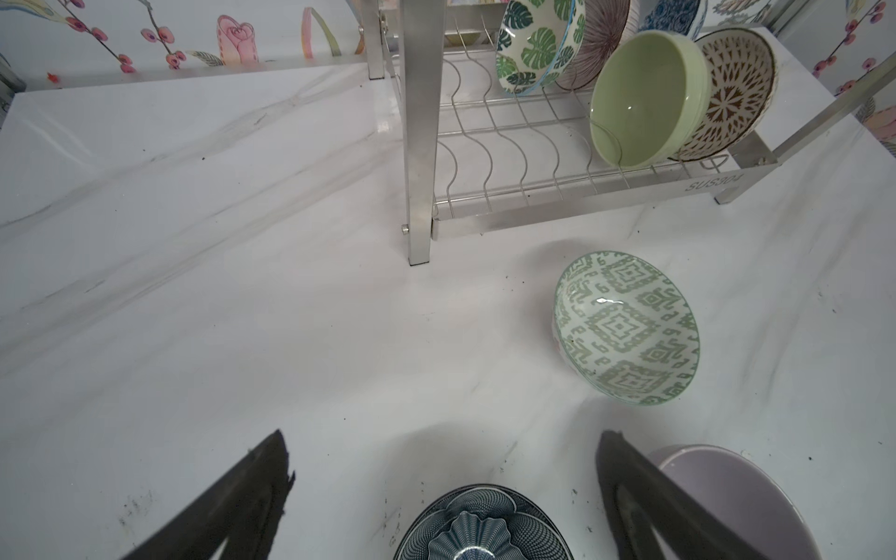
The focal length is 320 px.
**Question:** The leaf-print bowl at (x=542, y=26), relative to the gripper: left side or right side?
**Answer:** Right.

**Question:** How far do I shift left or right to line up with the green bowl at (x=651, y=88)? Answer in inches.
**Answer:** Right 7.8 inches.

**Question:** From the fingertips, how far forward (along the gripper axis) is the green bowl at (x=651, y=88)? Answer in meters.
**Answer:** About 0.270 meters.

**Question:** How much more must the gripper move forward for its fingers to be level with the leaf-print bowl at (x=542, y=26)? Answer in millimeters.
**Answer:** About 398 millimeters.

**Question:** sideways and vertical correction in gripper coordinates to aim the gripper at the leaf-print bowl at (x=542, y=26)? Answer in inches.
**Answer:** Right 4.9 inches / up 6.5 inches.

